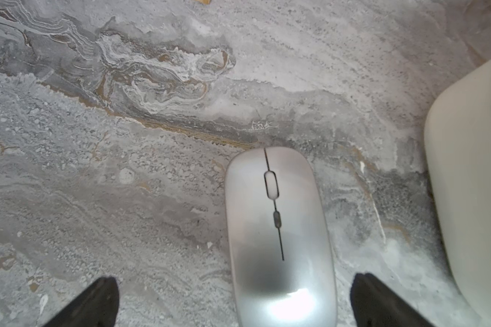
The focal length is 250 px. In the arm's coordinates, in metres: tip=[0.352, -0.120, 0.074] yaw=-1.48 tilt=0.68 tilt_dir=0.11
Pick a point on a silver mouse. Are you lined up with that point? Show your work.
Silver mouse: pixel (280, 245)
Where the gripper would land, going straight down: (236, 259)
Offset right in the image: about 0.023 m
Offset up in the image: about 0.007 m
Image right, in the arm's axes = (cos(yaw), sin(yaw)) = (cos(-1.48), sin(-1.48)) = (0.091, -0.996)
Image up, in the arm's axes = (-sin(yaw), cos(yaw)) = (0.996, 0.091)
Move = offset right * image right + offset up * image up = 0.023 * (0.091, -0.996) + 0.007 * (0.996, 0.091) = (0.009, -0.022) m
New position = tip + move = (0.352, -0.120) + (0.009, -0.022) = (0.361, -0.142) m
Length of the move = sqrt(0.009^2 + (-0.022)^2) = 0.024 m
Lined up (within 0.02 m)? 0.024 >= 0.02, so no
